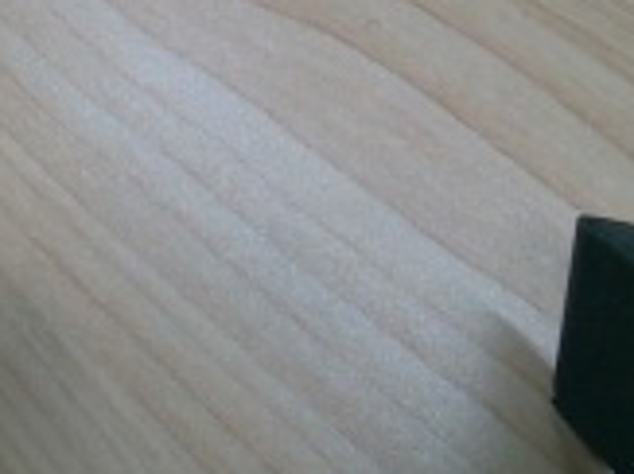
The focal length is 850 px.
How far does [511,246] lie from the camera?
11.9cm

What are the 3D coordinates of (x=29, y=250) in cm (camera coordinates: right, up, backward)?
(-3.8, -0.2, -10.9)

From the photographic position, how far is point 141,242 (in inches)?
4.39

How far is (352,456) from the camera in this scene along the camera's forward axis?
10.3 cm

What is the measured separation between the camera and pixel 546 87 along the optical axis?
0.13 m

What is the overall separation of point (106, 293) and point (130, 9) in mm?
49

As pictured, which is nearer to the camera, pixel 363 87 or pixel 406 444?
pixel 406 444

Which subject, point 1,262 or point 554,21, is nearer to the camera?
point 1,262

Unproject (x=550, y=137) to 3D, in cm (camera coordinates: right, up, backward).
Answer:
(3.3, 1.5, -12.9)

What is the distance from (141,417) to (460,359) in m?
0.04

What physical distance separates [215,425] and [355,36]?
0.07 metres

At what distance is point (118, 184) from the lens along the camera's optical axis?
11.5cm

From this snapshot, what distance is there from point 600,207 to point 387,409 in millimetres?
44

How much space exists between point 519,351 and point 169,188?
5.0 cm

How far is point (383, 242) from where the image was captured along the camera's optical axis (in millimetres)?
117

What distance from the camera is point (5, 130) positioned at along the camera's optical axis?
11.7cm

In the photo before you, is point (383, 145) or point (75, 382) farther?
point (383, 145)

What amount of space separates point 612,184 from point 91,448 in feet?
0.26

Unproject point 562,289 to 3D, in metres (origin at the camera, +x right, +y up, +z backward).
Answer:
(0.031, -0.007, -0.117)

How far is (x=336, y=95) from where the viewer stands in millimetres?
128

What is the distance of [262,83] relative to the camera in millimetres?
127
